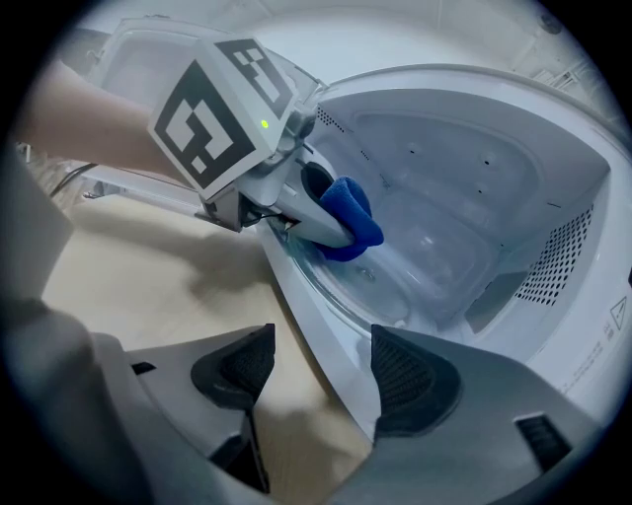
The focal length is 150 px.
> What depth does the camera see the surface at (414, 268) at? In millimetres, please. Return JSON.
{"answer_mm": 286}
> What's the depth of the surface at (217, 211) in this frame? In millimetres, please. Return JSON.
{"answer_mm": 112}
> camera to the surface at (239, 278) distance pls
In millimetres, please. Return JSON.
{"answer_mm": 159}
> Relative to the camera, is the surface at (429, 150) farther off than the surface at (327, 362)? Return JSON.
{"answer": true}
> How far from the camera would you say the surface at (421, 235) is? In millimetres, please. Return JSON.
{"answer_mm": 281}
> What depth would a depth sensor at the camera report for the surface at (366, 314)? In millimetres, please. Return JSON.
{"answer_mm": 129}
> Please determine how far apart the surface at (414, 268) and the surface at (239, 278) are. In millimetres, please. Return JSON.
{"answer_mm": 323}
